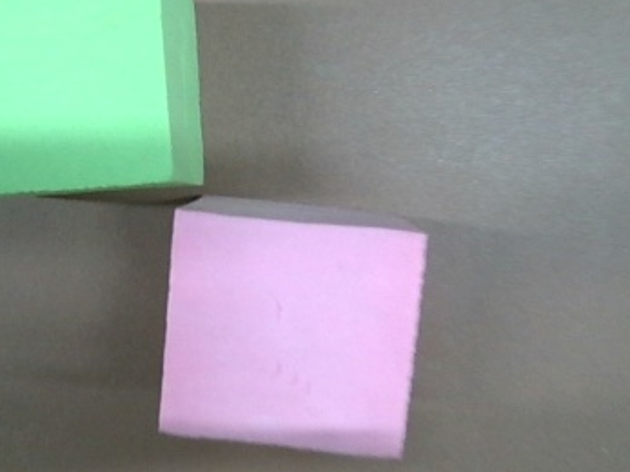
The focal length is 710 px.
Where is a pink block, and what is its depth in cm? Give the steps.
Location: (291, 333)
Endpoints: (168, 312), (413, 339)
Apparent span = √((413 − 168)² + (339 − 312)²) = 246 px
Physical span ≈ 6.1 cm
Depth = focal length × physical span ÷ apparent span = 710 × 6.1 ÷ 246 = 17.6 cm
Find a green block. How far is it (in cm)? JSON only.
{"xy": [57, 46], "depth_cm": 17.2}
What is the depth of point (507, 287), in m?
0.232
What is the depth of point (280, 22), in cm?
22.4
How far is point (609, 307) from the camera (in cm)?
23.2
